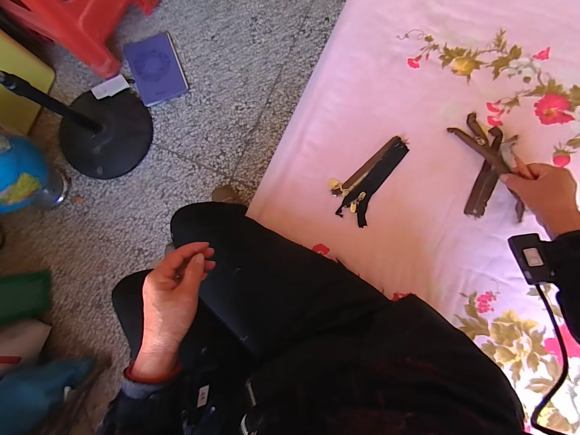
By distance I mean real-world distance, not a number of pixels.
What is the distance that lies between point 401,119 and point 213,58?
0.84 metres

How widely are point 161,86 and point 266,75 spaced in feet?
1.34

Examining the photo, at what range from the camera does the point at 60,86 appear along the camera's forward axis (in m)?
1.05

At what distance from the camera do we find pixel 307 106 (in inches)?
21.10

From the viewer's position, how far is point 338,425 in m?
0.19

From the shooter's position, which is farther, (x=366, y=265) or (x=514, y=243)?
(x=366, y=265)

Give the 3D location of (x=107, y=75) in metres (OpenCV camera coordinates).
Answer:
(-0.713, -0.554, 1.027)

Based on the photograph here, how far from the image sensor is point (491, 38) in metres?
0.50

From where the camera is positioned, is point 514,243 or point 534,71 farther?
point 534,71

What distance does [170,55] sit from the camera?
3.355 feet

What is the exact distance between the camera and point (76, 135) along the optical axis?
920mm

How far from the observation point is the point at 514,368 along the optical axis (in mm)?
454

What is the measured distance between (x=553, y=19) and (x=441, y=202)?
0.41 metres

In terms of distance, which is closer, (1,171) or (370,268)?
(370,268)

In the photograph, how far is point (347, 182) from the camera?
0.52 metres

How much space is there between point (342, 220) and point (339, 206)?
30 millimetres

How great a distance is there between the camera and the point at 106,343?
0.96 metres

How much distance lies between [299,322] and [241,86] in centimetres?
93.2

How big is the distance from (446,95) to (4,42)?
1.26 metres

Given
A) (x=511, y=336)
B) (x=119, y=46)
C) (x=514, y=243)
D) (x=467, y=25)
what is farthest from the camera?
(x=119, y=46)

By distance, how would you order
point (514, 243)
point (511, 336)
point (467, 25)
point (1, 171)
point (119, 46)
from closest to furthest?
point (514, 243)
point (511, 336)
point (467, 25)
point (1, 171)
point (119, 46)

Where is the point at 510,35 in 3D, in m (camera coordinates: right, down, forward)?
(0.419, -0.345, 0.499)

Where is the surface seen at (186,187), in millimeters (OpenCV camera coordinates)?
(-389, -115, 992)
